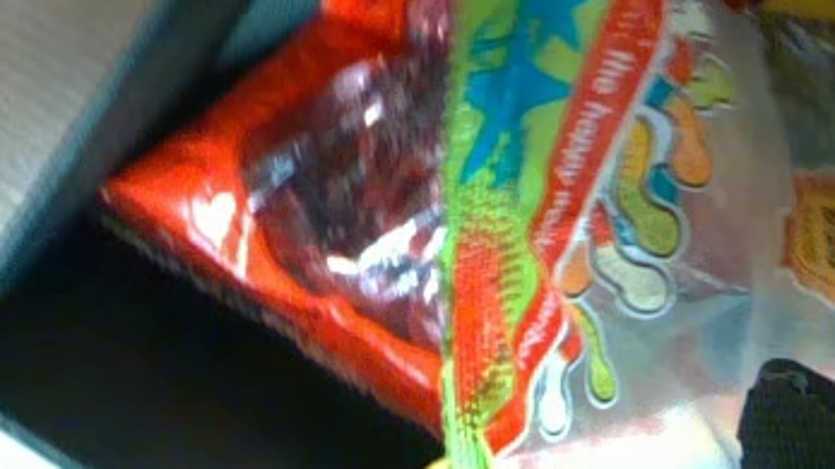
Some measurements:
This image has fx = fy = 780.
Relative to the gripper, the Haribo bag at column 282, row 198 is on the left.
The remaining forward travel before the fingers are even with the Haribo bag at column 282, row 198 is 6.8 cm.
